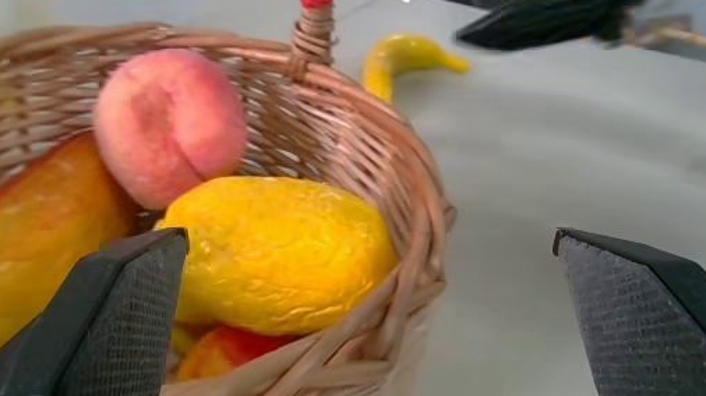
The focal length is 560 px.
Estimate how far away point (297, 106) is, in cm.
24.5
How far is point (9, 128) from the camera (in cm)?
23.7
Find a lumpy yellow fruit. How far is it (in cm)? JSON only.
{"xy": [286, 251], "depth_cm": 16.3}
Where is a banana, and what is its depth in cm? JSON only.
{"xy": [398, 53], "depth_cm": 48.8}
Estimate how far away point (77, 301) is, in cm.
7.0
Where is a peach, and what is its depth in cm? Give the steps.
Pixel: (169, 115)
Endpoints: (102, 156), (235, 88)
Apparent span = sqrt((235 - 102)^2 + (156 - 88)^2) = 149 px
Physical span: about 5.9 cm
Depth = focal length * physical span / apparent span = 560 * 5.9 / 149 = 22.2 cm
